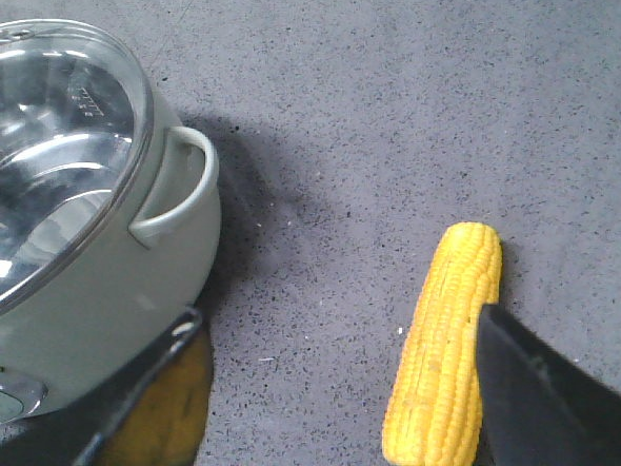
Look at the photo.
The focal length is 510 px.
Q1. Give the straight-line distance between the bright yellow corn cob and the tool tip. Report lengths in centimeters.
A1. About 18.5 cm.

Q2. Give the straight-line distance between the pot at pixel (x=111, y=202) and the tool tip. Report lengths in centimeters.
A2. About 19.8 cm.

